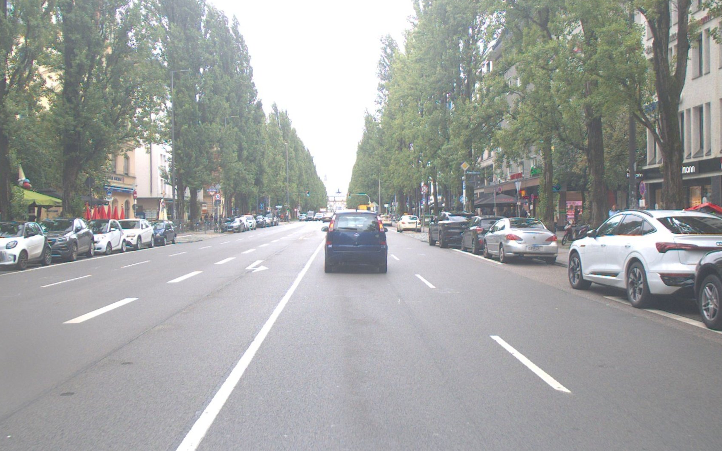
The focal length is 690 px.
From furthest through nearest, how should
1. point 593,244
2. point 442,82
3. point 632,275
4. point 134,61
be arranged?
point 442,82 > point 134,61 > point 593,244 > point 632,275

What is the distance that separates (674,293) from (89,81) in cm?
3678

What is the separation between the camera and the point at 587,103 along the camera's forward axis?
88.6 ft

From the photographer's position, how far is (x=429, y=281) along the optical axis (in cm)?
1589

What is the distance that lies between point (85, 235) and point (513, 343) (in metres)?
23.4

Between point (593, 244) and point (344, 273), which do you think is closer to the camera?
point (593, 244)

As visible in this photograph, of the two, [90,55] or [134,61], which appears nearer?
[90,55]

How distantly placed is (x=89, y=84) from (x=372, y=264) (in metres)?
28.5

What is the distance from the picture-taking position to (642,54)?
19733 millimetres

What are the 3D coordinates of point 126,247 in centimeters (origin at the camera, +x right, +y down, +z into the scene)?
(-1117, 102, 3267)

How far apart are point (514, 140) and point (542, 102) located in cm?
529

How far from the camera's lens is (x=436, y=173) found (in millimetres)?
63093

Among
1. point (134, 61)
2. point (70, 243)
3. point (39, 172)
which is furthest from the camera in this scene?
point (39, 172)

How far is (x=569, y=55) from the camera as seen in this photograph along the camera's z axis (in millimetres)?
21463

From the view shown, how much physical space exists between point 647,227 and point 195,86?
5859 centimetres

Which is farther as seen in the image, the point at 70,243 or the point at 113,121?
the point at 113,121

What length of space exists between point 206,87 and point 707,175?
48.6 meters

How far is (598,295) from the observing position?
13.4m

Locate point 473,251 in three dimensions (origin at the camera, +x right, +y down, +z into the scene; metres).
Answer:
(4.71, 1.04, 29.00)

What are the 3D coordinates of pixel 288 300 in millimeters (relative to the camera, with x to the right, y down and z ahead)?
(-1279, 1264, 12237)

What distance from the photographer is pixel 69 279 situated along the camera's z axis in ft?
58.9

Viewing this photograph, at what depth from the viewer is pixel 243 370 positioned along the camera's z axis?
6766 mm

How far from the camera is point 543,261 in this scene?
23.4 m
